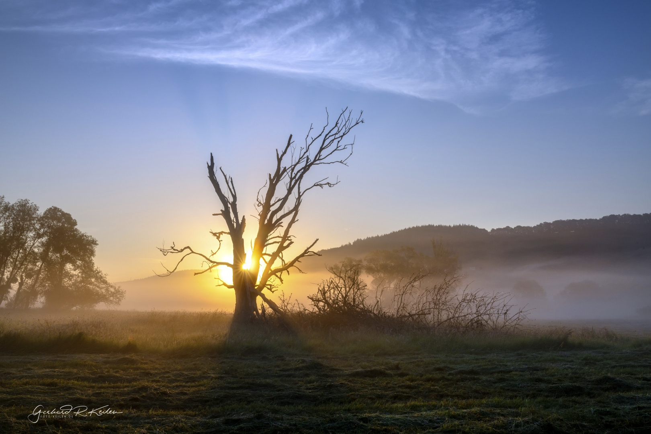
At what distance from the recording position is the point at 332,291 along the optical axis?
46.5 feet

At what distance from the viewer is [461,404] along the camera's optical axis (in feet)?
15.6

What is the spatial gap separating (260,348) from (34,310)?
2298 centimetres

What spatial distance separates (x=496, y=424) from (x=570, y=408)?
1395mm

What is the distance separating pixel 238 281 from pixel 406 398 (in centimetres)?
1109

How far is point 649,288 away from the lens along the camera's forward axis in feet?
255

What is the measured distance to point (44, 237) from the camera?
26688mm

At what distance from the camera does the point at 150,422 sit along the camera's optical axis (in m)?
3.97

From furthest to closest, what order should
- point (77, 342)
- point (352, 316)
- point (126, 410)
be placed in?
point (352, 316), point (77, 342), point (126, 410)

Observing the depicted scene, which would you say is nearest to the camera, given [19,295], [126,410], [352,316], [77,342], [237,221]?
[126,410]

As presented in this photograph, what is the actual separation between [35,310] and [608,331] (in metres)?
30.4

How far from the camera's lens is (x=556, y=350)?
1018 centimetres

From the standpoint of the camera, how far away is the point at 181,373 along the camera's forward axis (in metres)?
6.53

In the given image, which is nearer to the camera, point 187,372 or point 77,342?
point 187,372

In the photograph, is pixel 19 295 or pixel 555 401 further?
pixel 19 295

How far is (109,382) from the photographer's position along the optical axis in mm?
5777

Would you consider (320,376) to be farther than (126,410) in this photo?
Yes

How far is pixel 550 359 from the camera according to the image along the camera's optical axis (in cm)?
840

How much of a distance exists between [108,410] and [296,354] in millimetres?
4992

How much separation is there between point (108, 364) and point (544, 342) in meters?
10.00

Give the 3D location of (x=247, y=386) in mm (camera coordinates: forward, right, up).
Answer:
(5758, -1064, -2324)

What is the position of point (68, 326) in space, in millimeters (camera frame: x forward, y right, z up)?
(11352, -6936, -2966)

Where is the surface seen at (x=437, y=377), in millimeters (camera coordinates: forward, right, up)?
(6238, 1666, -2387)
